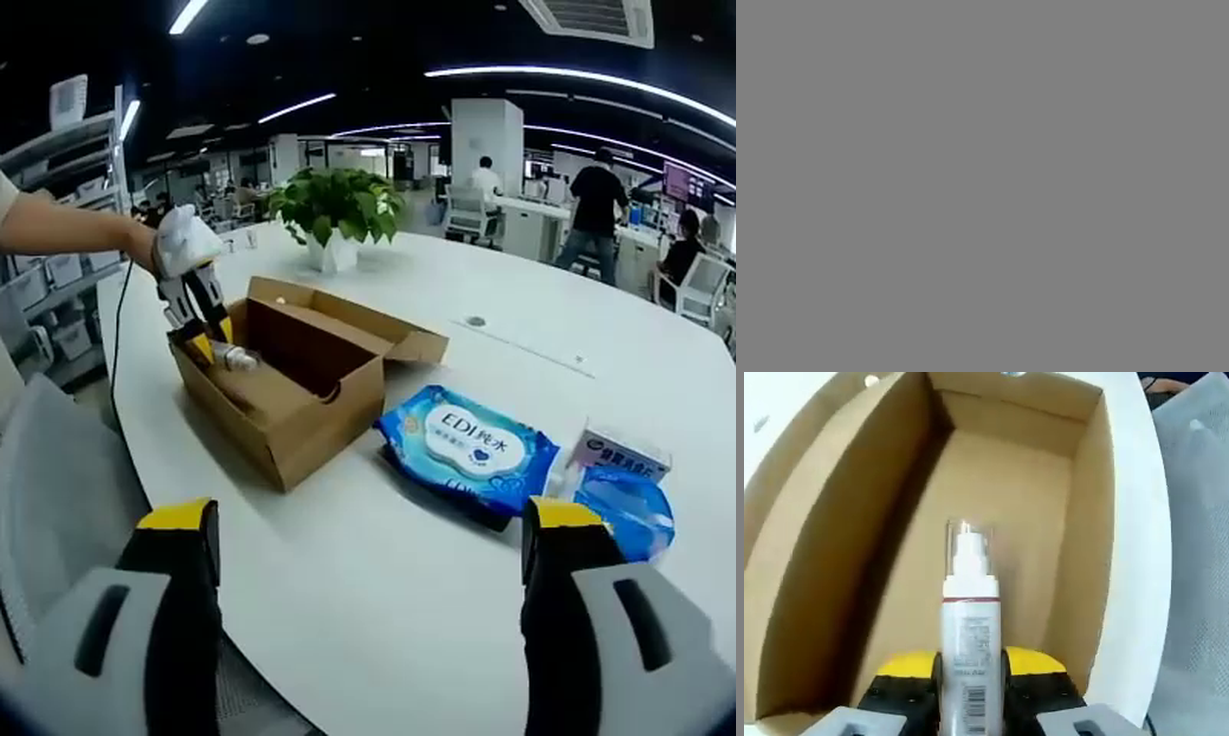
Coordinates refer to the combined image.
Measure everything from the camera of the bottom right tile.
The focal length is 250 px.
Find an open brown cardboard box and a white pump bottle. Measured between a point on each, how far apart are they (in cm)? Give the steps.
Open brown cardboard box: pixel (821, 554), depth ≈ 12.8 cm
White pump bottle: pixel (970, 637), depth ≈ 10.7 cm
Gap in the image plane ≈ 9.5 cm
Depth gap = 12.8 - 10.7 = 2.1 cm
Total distance = sqrt(gap in the image plane^2 + depth gap^2) = sqrt(9.5^2 + 2.1^2) = 9.7 cm
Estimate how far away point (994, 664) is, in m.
0.102
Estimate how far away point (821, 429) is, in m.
0.236
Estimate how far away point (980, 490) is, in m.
0.217
